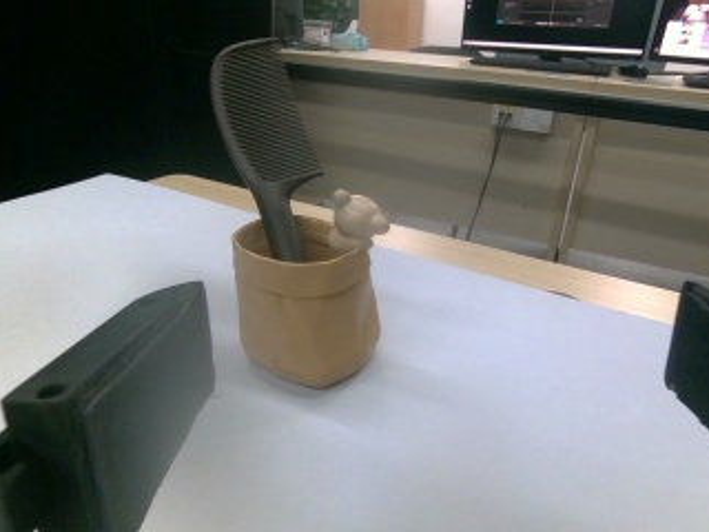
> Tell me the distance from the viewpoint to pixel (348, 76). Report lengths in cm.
133.4cm.
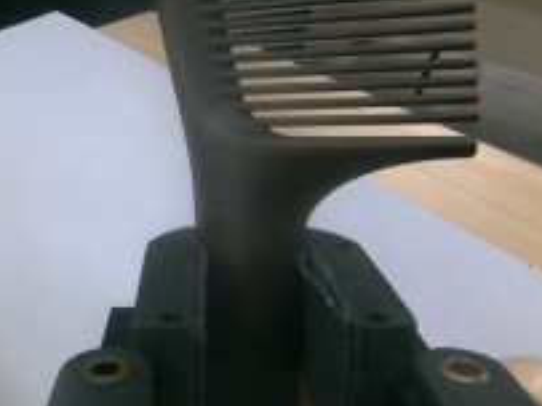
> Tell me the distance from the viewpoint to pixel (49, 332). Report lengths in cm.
20.4cm.
